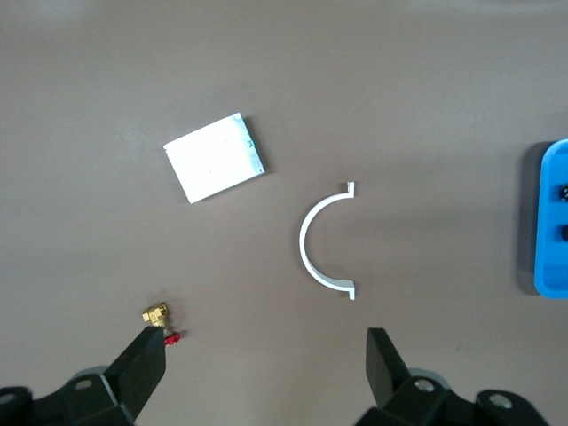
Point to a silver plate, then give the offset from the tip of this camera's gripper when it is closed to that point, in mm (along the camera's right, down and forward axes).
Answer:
[215,157], offset (-101, -154, 368)

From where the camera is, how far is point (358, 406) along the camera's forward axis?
64.8 centimetres

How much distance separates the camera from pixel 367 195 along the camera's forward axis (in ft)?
1.89

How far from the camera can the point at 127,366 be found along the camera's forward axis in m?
0.12

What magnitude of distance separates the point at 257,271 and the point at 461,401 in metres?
0.51

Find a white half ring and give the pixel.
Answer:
(303, 239)

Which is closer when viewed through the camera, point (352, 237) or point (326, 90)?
point (326, 90)

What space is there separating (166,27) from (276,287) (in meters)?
0.46

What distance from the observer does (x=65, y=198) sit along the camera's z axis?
586mm

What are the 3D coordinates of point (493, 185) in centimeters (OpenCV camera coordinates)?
(34.5, -5.2, 57.1)

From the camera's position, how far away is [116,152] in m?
0.57

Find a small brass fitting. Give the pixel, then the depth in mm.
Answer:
(157,314), 598 mm

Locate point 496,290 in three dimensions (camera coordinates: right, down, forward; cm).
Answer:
(37.1, 13.1, 60.3)

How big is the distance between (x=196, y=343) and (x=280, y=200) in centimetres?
30.8

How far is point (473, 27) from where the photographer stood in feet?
1.74

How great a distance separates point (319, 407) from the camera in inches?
25.59

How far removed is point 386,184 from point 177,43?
0.41m

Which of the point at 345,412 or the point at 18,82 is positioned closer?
the point at 18,82

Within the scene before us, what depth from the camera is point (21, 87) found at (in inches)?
21.85

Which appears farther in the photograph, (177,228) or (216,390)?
(216,390)
